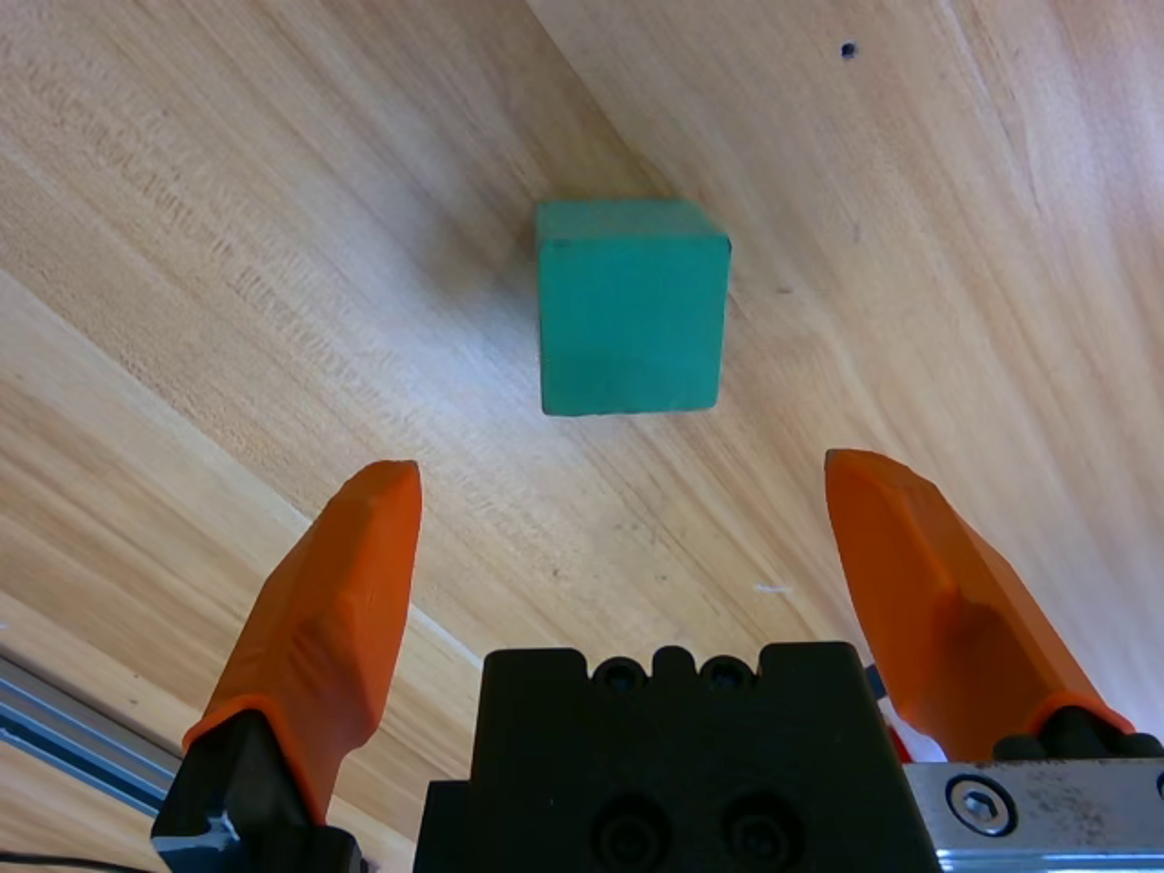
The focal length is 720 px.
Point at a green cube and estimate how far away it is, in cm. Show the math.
Position in the image: (632, 302)
Opposite edges: (539, 307), (724, 307)
Apparent size = 724 - 539 = 185 px
Actual size ≈ 4.0 cm
Distance = focal length * actual size / apparent size = 720 * 4.0 / 185 = 15.6 cm
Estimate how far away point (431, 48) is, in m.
0.16
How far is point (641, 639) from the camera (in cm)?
25.3
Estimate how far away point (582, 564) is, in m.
0.23
